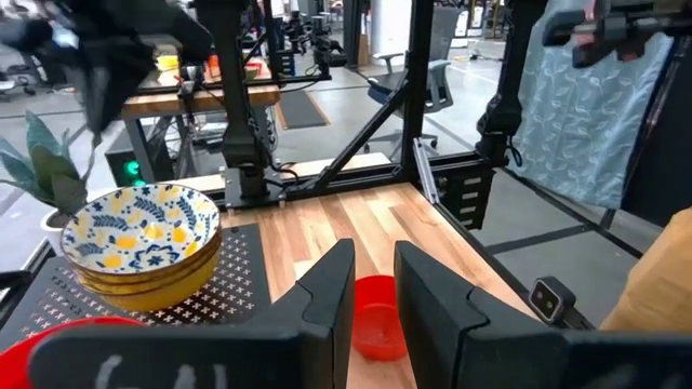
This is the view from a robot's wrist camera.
Q1. Is moving up or moving down in the wrist cam view what aims the gripper at the red mini bowl seen at (378, 333)?
A1. down

Q2. How far am I from the top floral bowl seen at (143, 228), measured at the fingertips (cm)? Digits only.
A2. 32.2

Q3. Along the direction of approach, how far does the red mini bowl seen at (378, 333) lie ahead of the tips (cm)? Digits only.
A3. 29.1

